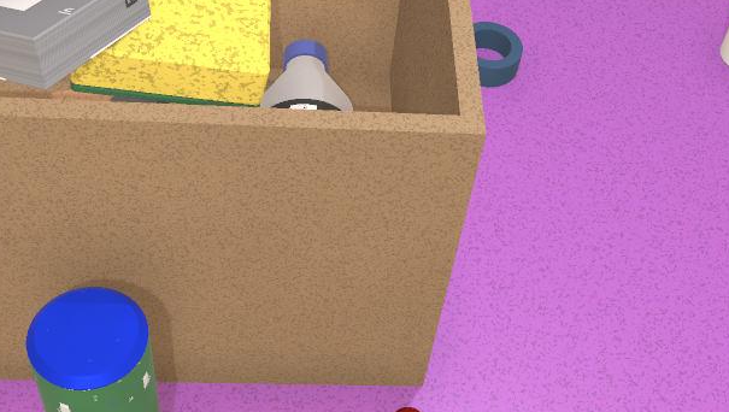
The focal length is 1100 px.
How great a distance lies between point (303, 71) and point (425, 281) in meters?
0.208

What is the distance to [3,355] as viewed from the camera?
0.597 meters

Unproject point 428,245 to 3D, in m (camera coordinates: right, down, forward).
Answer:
(0.031, 0.019, 0.525)

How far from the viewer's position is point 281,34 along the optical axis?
75.3 cm

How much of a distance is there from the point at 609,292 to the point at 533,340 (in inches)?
2.53

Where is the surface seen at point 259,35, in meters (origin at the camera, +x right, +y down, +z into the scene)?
(-0.061, -0.099, 0.636)

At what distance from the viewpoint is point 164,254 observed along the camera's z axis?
0.527 meters

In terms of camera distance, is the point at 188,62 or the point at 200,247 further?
the point at 188,62

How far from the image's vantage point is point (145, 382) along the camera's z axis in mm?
504

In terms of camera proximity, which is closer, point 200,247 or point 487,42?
point 200,247

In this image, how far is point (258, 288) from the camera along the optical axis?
0.551 m

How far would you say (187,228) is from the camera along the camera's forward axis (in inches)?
20.09

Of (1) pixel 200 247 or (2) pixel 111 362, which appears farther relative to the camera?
(1) pixel 200 247

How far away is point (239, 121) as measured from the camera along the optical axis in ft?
1.497

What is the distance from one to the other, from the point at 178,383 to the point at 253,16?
0.710ft

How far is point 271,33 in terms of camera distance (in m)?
0.752

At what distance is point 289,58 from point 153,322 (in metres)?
0.230
